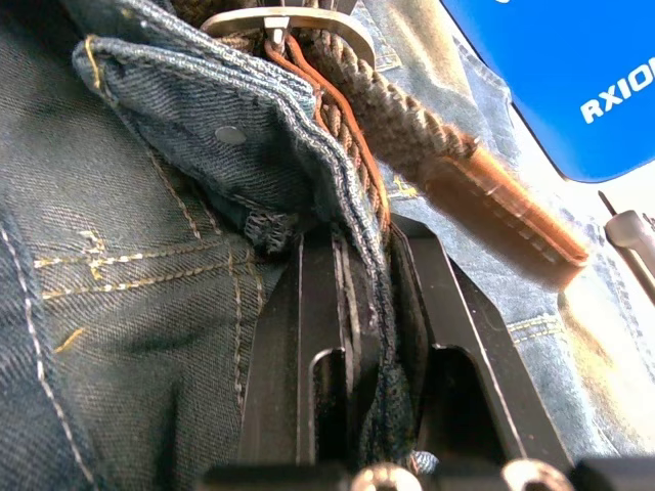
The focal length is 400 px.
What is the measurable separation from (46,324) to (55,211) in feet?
0.08

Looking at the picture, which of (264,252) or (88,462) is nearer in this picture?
(88,462)

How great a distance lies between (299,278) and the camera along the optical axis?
0.07m

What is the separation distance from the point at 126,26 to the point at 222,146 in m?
0.03

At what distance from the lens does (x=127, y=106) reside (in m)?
0.08

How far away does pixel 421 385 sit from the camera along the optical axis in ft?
0.20

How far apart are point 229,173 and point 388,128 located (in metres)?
0.04

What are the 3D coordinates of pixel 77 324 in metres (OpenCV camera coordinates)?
(-0.046, 0.016, 0.074)

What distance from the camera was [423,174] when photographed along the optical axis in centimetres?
7.8

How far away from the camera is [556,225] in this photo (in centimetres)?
7.7

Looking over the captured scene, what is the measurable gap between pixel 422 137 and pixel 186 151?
0.05 m

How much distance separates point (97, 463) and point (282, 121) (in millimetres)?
65

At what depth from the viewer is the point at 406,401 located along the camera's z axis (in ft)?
0.21

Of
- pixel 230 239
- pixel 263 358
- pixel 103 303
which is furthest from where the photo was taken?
pixel 230 239

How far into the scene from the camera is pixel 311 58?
0.09 metres

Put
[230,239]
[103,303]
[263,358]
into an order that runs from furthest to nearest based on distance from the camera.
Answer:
1. [230,239]
2. [103,303]
3. [263,358]

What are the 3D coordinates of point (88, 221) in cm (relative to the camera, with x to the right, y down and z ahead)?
(-5.1, -0.4, 8.6)

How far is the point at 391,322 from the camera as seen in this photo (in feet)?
0.22

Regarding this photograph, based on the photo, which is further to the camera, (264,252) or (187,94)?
(264,252)

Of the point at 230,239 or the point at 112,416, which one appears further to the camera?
the point at 230,239

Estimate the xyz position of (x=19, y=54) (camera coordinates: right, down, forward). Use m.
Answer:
(-0.070, -0.042, 0.093)

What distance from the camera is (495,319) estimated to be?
62mm
